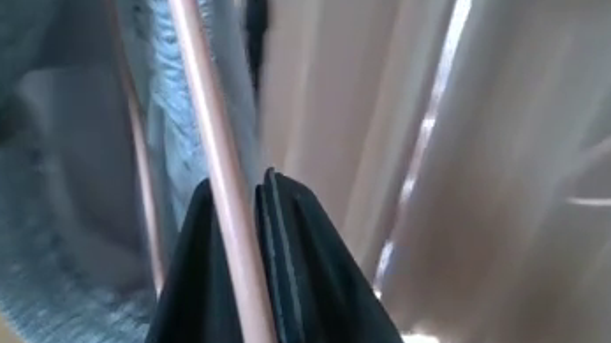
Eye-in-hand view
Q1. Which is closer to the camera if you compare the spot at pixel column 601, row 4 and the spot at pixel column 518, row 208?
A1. the spot at pixel column 601, row 4

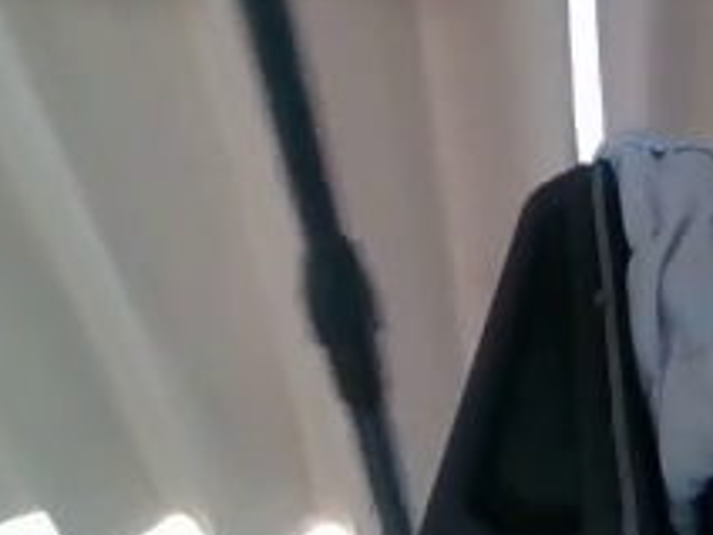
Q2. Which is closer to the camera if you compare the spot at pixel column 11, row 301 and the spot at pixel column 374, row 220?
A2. the spot at pixel column 374, row 220

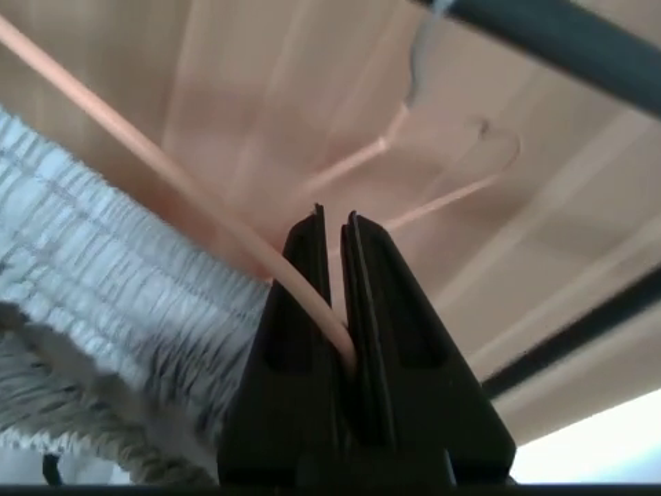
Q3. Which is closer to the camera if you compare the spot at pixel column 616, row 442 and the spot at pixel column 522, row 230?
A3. the spot at pixel column 522, row 230

